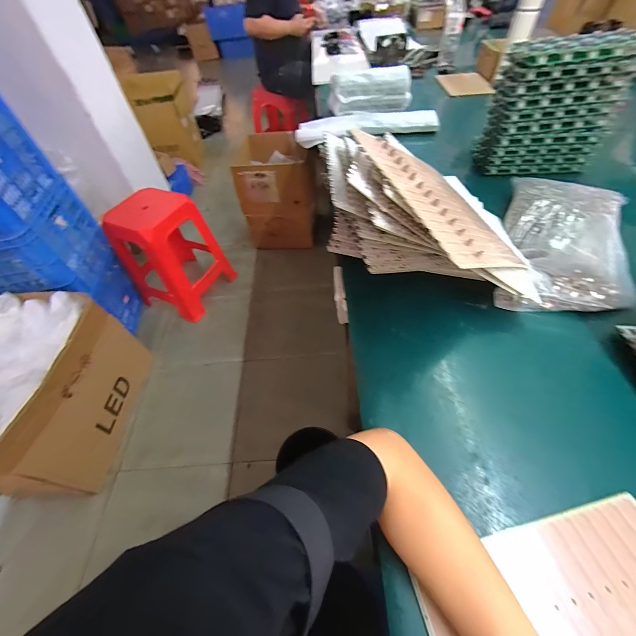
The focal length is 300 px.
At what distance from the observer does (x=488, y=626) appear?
22.8cm

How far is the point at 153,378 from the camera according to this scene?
1.33 m

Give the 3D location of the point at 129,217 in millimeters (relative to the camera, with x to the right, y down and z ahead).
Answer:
(-821, -441, 1295)

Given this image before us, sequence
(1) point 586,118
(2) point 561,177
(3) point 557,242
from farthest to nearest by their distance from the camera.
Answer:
(2) point 561,177
(1) point 586,118
(3) point 557,242

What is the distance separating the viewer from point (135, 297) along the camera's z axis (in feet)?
4.97

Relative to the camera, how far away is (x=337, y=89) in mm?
948

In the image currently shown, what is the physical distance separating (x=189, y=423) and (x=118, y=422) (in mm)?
268

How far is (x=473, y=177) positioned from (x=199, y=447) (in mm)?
1396

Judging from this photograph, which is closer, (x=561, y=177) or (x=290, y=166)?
(x=561, y=177)

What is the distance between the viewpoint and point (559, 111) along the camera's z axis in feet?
2.06

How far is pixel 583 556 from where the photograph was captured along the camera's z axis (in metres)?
0.28

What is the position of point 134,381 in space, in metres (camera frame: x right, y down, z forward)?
(-0.737, 0.256, 1.194)

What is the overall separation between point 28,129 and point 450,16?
171.6 centimetres

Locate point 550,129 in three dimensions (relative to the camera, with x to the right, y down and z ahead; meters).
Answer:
(0.514, -0.415, 0.655)

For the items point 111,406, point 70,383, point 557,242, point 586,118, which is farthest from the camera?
point 111,406

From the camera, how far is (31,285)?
1090 mm

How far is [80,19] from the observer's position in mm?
1225

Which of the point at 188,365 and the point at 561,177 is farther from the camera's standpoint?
the point at 188,365

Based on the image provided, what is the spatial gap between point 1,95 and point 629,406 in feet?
5.71

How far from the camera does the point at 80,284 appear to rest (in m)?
1.19

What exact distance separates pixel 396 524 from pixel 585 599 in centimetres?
17.8

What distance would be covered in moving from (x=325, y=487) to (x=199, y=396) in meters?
1.27
